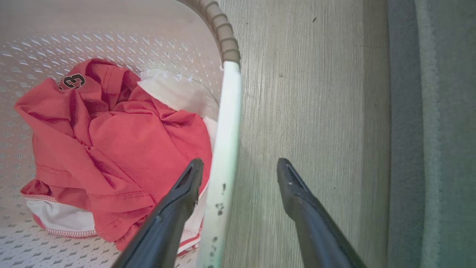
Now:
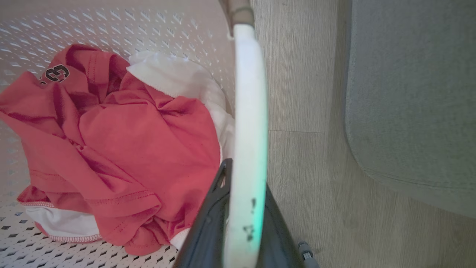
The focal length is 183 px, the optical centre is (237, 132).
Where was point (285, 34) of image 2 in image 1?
[306, 107]
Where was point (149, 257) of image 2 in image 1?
out of view
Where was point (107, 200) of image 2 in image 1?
moved
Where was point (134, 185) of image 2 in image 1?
moved
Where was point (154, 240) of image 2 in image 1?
out of view
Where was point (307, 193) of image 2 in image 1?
out of view
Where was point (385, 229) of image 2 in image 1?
out of view
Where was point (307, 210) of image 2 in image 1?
out of view
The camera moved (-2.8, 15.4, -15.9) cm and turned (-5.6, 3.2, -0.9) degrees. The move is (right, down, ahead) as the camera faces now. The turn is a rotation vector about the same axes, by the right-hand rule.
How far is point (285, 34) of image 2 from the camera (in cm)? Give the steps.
Match in image 1: (306, 107)
Lens distortion: small
With the camera's turn undone = (306, 107) rotated by (5.6, -3.2, 0.9) degrees = (296, 90)
Shift in y = 90 - 34 = 56 px
Pixels from centre = 90 - 132 = -42 px
Depth = (focal length * move down - pixels from centre * move ahead) / shift = (183 * 15.4 - (-42) * (-15.9)) / 56 = (2818.2 - 667.8) / 56 = 2150.4 / 56 = 38.4 cm
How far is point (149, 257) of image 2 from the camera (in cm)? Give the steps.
Match in image 1: out of view, so can't triangulate
Estimated depth ≈ 18.3 cm
